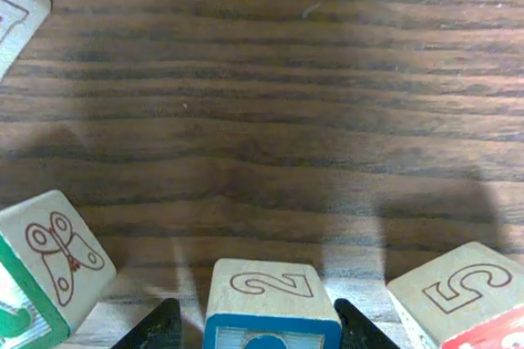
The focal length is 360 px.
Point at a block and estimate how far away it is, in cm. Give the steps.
Pixel: (273, 325)
Edge pixels: (206, 324), (341, 332)
Apparent span = sqrt((341 - 206)**2 + (332 - 324)**2) = 135 px
True span ~ 2.9 cm
Distance = focal length * true span / apparent span = 360 * 2.9 / 135 = 7.7 cm
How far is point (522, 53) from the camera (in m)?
0.10
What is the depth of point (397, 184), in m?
0.10
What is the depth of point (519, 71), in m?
0.10
